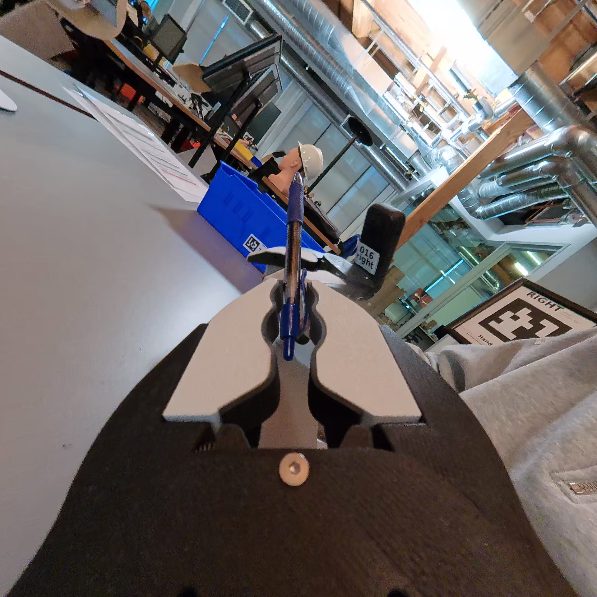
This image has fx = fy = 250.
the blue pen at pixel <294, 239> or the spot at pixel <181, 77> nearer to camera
The blue pen at pixel <294, 239>

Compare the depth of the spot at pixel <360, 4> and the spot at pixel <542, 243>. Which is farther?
The spot at pixel <360, 4>

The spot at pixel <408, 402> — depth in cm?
6.7 cm

